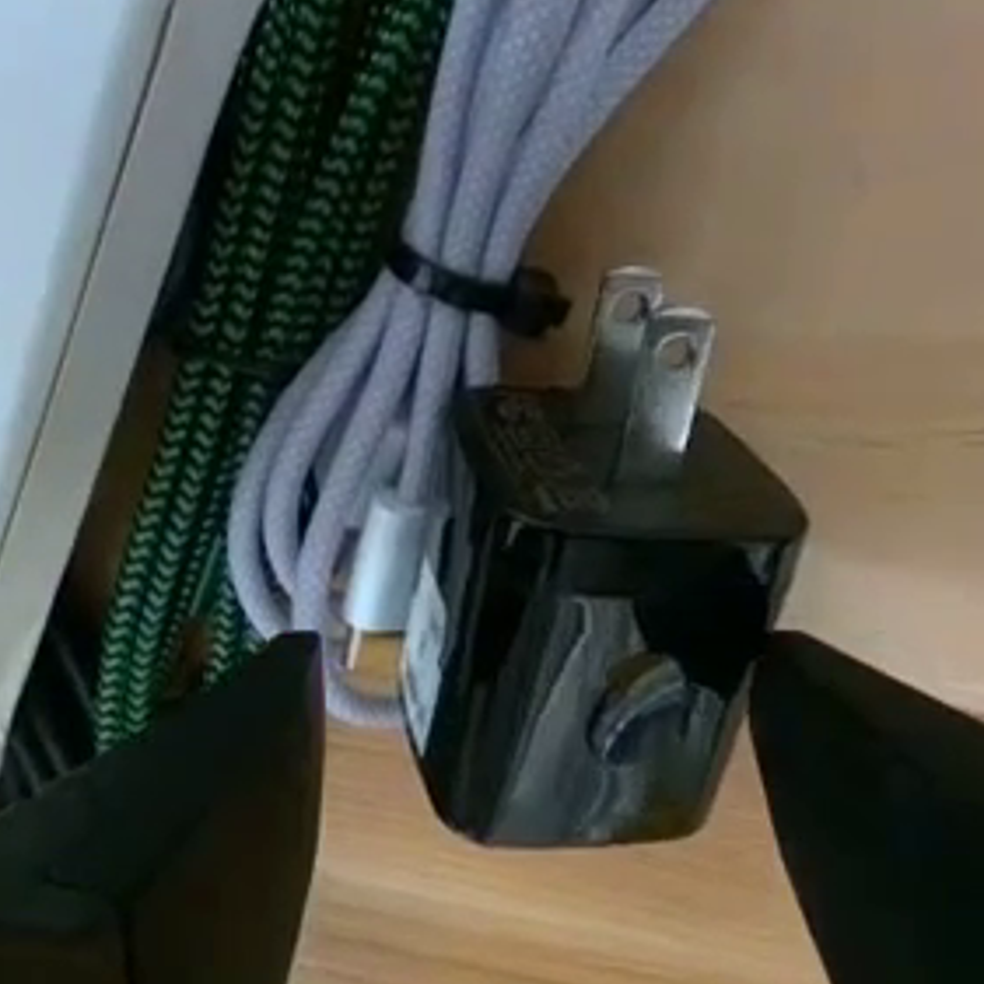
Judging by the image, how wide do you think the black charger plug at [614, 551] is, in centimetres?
3.2 cm

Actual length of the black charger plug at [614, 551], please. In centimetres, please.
5.3 cm

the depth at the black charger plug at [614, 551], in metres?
0.100 m

